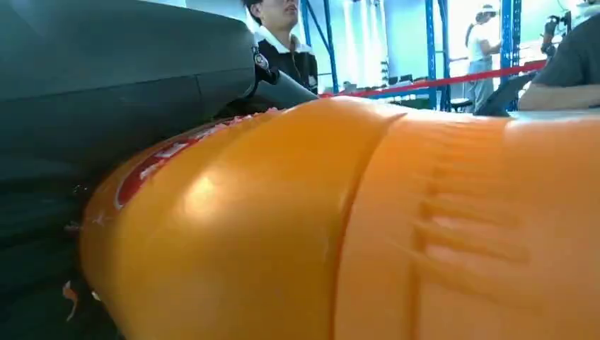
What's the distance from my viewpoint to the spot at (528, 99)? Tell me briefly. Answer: About 94.9 centimetres.
